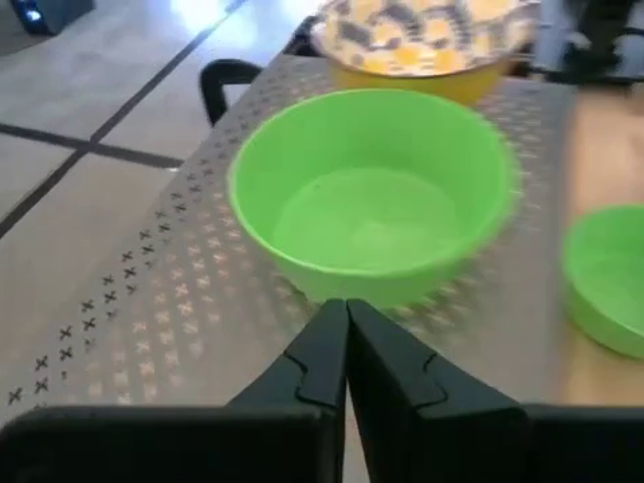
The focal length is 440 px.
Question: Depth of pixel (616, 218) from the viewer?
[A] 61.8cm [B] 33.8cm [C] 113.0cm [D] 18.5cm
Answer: B

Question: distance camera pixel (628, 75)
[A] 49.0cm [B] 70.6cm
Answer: A

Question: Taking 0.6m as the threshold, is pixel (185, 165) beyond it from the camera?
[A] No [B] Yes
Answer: A

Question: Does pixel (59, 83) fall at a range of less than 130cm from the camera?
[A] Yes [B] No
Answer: B

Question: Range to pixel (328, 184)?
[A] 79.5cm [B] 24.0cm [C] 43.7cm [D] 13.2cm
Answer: B

